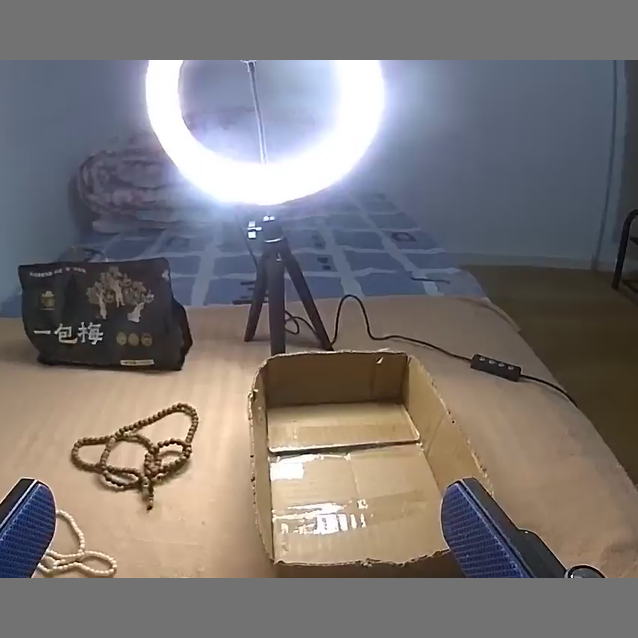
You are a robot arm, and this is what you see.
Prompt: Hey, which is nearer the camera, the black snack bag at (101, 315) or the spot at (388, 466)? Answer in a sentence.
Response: The spot at (388, 466) is in front.

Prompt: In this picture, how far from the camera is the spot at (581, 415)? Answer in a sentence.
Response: Its depth is about 50.2 cm.

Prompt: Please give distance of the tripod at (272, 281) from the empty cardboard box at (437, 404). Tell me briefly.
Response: Looks like 24.2 cm.

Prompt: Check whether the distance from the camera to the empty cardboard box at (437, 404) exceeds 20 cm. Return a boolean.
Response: True

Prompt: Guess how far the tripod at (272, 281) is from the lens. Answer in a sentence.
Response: I'd estimate 54.7 cm.

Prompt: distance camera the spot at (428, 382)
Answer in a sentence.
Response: I'd estimate 45.3 cm.

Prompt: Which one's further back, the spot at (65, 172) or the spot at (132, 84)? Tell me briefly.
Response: The spot at (132, 84), I'd say.

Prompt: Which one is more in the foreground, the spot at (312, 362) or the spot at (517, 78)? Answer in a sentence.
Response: That's the spot at (312, 362).

